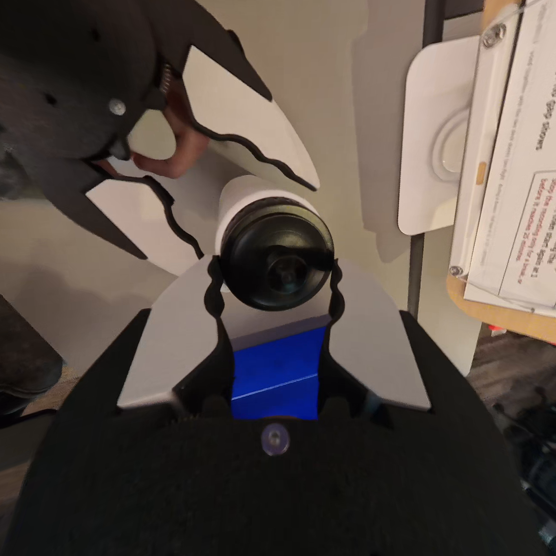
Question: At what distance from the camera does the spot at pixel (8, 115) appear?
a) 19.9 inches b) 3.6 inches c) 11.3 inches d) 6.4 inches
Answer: b)

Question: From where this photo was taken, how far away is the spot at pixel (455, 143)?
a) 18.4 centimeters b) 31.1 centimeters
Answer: b)

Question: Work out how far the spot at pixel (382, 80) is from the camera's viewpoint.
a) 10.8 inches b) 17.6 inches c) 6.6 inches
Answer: a)

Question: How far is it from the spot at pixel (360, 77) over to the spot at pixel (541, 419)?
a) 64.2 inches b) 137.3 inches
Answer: b)

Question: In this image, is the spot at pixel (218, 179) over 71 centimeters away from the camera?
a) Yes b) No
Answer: b)

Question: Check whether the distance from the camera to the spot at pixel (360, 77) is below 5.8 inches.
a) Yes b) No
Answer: b)

